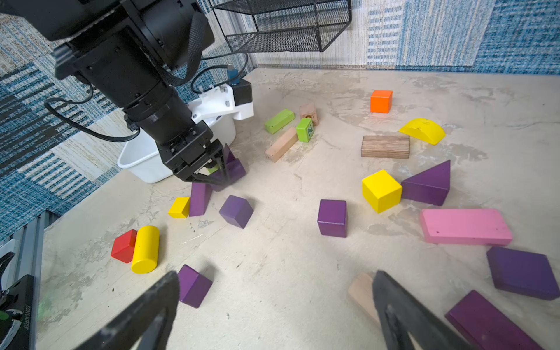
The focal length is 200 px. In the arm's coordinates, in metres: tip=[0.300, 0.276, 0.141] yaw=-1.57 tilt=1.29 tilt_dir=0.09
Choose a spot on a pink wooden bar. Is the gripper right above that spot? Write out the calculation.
Pink wooden bar: at (465, 227)
Going straight down, the gripper lands at: (319, 338)
Gap right in the image ≈ 0.150 m
Gap up in the image ≈ 0.069 m
Image right, in the arm's axes = (cos(yaw), sin(yaw)) = (cos(-1.57), sin(-1.57)) = (0.001, -1.000)
Image up, in the arm's axes = (-sin(yaw), cos(yaw)) = (1.000, 0.001)
Move = gap right × image right + gap up × image up = 0.150 × (0.001, -1.000) + 0.069 × (1.000, 0.001) = (0.069, -0.150) m
Goal = tip + move = (0.300, 0.276) + (0.069, -0.150) = (0.369, 0.126) m
Length of the move = √(0.069² + (-0.150)²) = 0.165 m
Lined up (within 0.02 m)? 0.165 ≥ 0.02, so no
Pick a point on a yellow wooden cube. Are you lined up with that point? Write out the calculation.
Yellow wooden cube: at (381, 190)
Going straight down, the gripper lands at: (319, 338)
Gap right in the image ≈ 0.092 m
Gap up in the image ≈ 0.114 m
Image right, in the arm's axes = (cos(yaw), sin(yaw)) = (cos(-1.57), sin(-1.57)) = (0.001, -1.000)
Image up, in the arm's axes = (-sin(yaw), cos(yaw)) = (1.000, 0.001)
Move = gap right × image right + gap up × image up = 0.092 × (0.001, -1.000) + 0.114 × (1.000, 0.001) = (0.114, -0.092) m
Goal = tip + move = (0.300, 0.276) + (0.114, -0.092) = (0.414, 0.184) m
Length of the move = √(0.114² + (-0.092)²) = 0.146 m
Lined up (within 0.02 m)? 0.146 ≥ 0.02, so no
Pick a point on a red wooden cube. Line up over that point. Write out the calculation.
Red wooden cube: at (123, 245)
Going straight down, the gripper lands at: (319, 338)
Gap right in the image ≈ -0.268 m
Gap up in the image ≈ 0.106 m
Image right, in the arm's axes = (cos(yaw), sin(yaw)) = (cos(-1.57), sin(-1.57)) = (0.001, -1.000)
Image up, in the arm's axes = (-sin(yaw), cos(yaw)) = (1.000, 0.001)
Move = gap right × image right + gap up × image up = -0.268 × (0.001, -1.000) + 0.106 × (1.000, 0.001) = (0.106, 0.268) m
Goal = tip + move = (0.300, 0.276) + (0.106, 0.268) = (0.406, 0.544) m
Length of the move = √(0.106² + 0.268²) = 0.288 m
Lined up to begin with (within 0.02 m)? 0.288 ≥ 0.02, so no
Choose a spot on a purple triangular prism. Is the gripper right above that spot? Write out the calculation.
Purple triangular prism: at (427, 186)
Going straight down, the gripper lands at: (319, 338)
Gap right in the image ≈ 0.135 m
Gap up in the image ≈ 0.109 m
Image right, in the arm's axes = (cos(yaw), sin(yaw)) = (cos(-1.57), sin(-1.57)) = (0.001, -1.000)
Image up, in the arm's axes = (-sin(yaw), cos(yaw)) = (1.000, 0.001)
Move = gap right × image right + gap up × image up = 0.135 × (0.001, -1.000) + 0.109 × (1.000, 0.001) = (0.109, -0.135) m
Goal = tip + move = (0.300, 0.276) + (0.109, -0.135) = (0.409, 0.141) m
Length of the move = √(0.109² + (-0.135)²) = 0.174 m
Lined up (within 0.02 m)? 0.174 ≥ 0.02, so no
